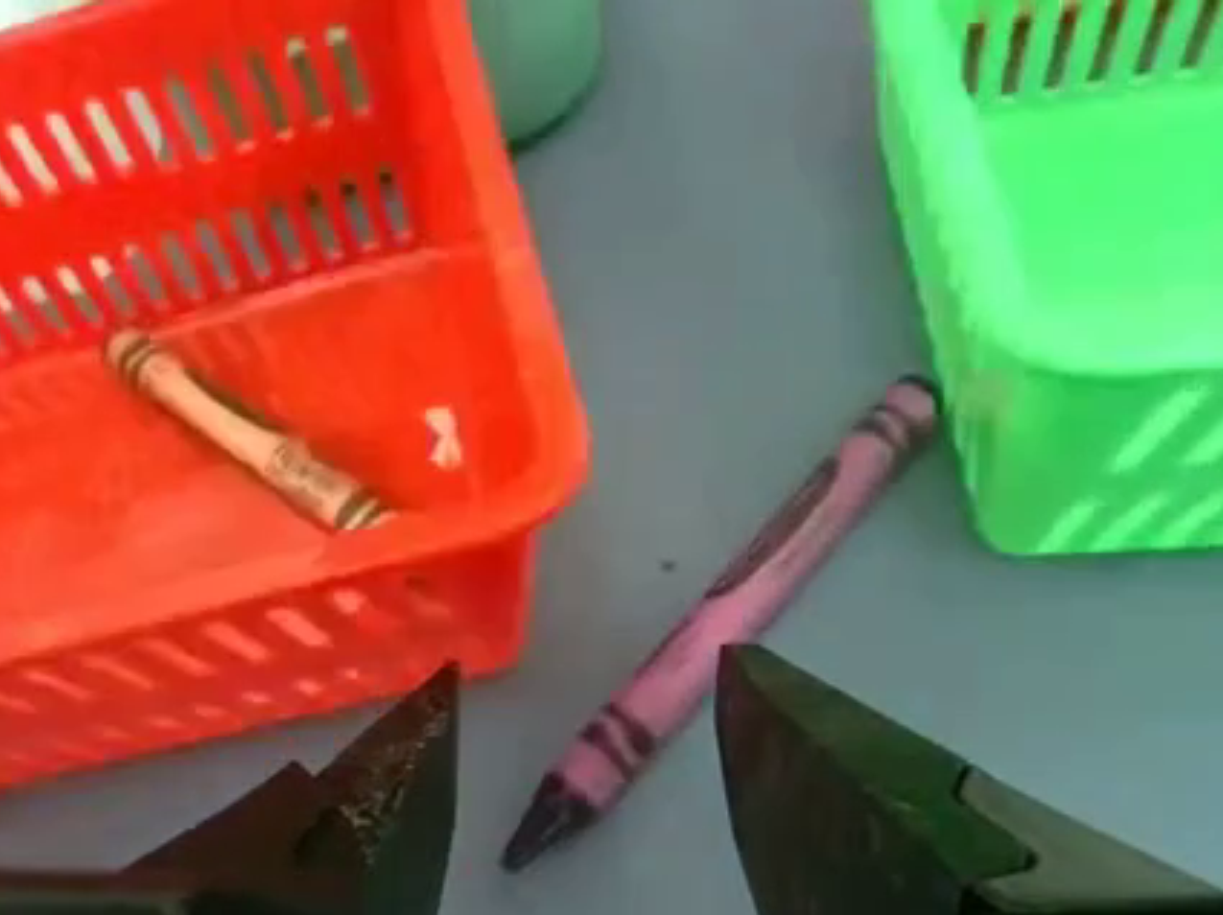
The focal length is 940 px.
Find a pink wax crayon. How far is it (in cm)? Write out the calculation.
Location: (729, 617)
Endpoints: (509, 867), (931, 392)
Apparent size = √((931 − 509)² + (867 − 392)²) = 635 px
Actual size ≈ 8.9 cm
Depth = focal length × actual size ÷ apparent size = 940 × 8.9 ÷ 635 = 13.2 cm
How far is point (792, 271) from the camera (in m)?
0.159
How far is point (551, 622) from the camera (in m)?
0.135
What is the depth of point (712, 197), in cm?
17.2
